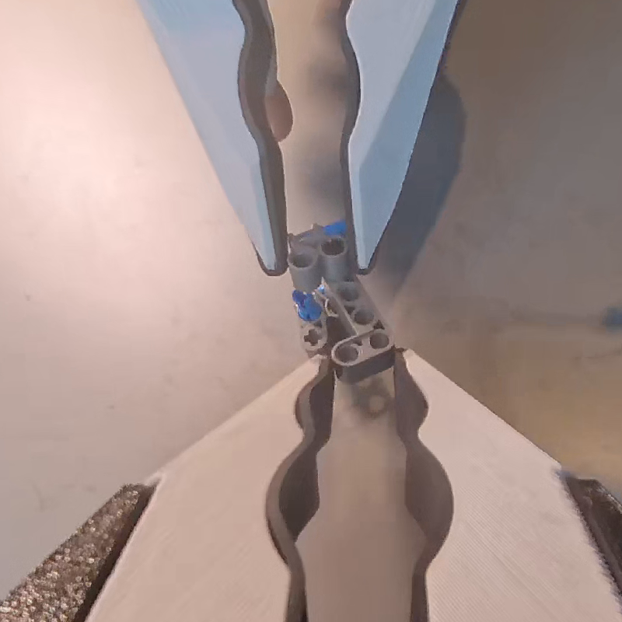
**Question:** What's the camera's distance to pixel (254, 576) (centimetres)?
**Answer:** ~7.6 centimetres

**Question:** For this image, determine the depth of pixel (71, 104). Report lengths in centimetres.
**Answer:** ~25.5 centimetres

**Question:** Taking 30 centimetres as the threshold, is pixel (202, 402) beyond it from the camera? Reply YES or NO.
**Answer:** NO

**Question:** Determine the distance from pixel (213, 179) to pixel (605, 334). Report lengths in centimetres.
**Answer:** ~13.3 centimetres

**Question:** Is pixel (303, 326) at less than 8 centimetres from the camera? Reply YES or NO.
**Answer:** NO

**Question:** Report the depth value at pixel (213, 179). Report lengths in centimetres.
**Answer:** ~22.1 centimetres

